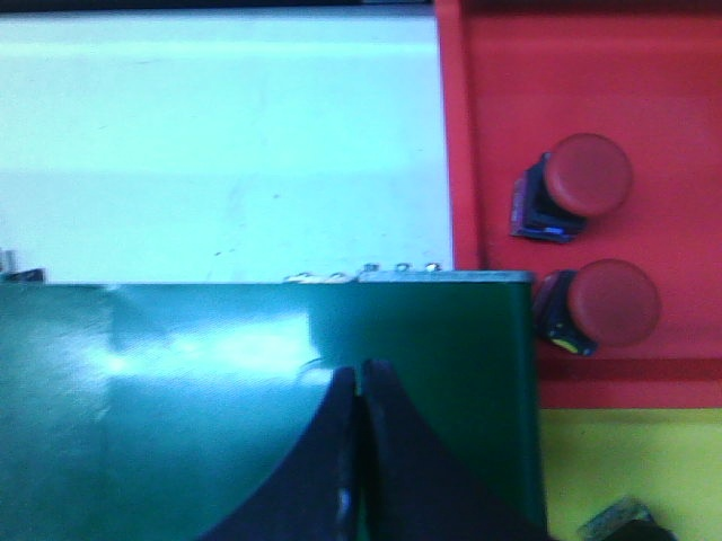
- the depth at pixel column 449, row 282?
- 0.245 m
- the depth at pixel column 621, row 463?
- 0.298 m
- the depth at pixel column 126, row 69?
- 0.339 m
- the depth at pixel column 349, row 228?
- 0.323 m
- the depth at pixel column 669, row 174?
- 0.324 m
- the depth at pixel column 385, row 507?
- 0.071 m
